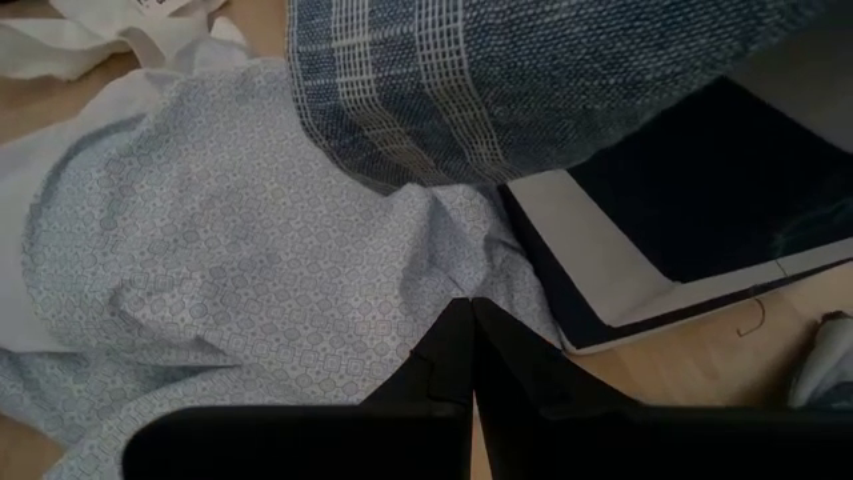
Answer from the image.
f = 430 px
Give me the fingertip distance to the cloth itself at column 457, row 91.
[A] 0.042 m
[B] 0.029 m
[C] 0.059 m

C

